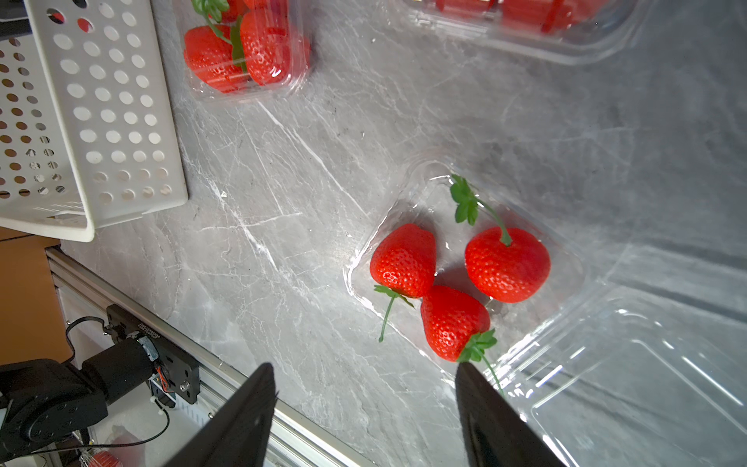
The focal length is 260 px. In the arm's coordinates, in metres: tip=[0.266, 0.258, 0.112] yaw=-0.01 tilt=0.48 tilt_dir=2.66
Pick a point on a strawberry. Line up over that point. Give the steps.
Strawberry: pixel (403, 260)
Spot straight below the gripper: (417, 291)
Error right in the picture ≈ -0.009 m
Error up in the picture ≈ 0.017 m
Picture right, in the arm's axes = (cos(yaw), sin(yaw)) = (cos(-0.01), sin(-0.01)) = (1.000, -0.010)
Picture up, in the arm's axes = (-sin(yaw), cos(yaw)) = (0.010, 1.000)
Move = error right * picture right + error up * picture up = -0.009 * (1.000, -0.010) + 0.017 * (0.010, 1.000) = (-0.009, 0.017) m
Goal = tip + move = (0.266, 0.258) + (-0.009, 0.017) = (0.257, 0.275) m
Distance to move = sqrt((-0.009)^2 + 0.017^2) = 0.019 m
Lined up already (within 0.02 m)? 0.019 < 0.02, so yes
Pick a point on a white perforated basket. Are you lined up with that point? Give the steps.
White perforated basket: pixel (92, 162)
Spot straight below the gripper: (417, 291)
Error right in the picture ≈ -0.244 m
Error up in the picture ≈ 0.067 m
Picture right, in the arm's axes = (cos(yaw), sin(yaw)) = (cos(-0.01), sin(-0.01)) = (1.000, -0.010)
Picture up, in the arm's axes = (-sin(yaw), cos(yaw)) = (0.010, 1.000)
Move = error right * picture right + error up * picture up = -0.244 * (1.000, -0.010) + 0.067 * (0.010, 1.000) = (-0.243, 0.069) m
Goal = tip + move = (0.266, 0.258) + (-0.243, 0.069) = (0.023, 0.327) m
Distance to move = sqrt((-0.243)^2 + 0.069^2) = 0.253 m
Lined up (within 0.02 m)? 0.253 >= 0.02, so no
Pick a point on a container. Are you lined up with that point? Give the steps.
Container: pixel (247, 52)
Spot straight below the gripper: (417, 291)
Error right in the picture ≈ -0.107 m
Error up in the picture ≈ 0.128 m
Picture right, in the arm's axes = (cos(yaw), sin(yaw)) = (cos(-0.01), sin(-0.01)) = (1.000, -0.010)
Picture up, in the arm's axes = (-sin(yaw), cos(yaw)) = (0.010, 1.000)
Move = error right * picture right + error up * picture up = -0.107 * (1.000, -0.010) + 0.128 * (0.010, 1.000) = (-0.106, 0.129) m
Goal = tip + move = (0.266, 0.258) + (-0.106, 0.129) = (0.160, 0.387) m
Distance to move = sqrt((-0.106)^2 + 0.129^2) = 0.167 m
Lined up (within 0.02 m)? 0.167 >= 0.02, so no
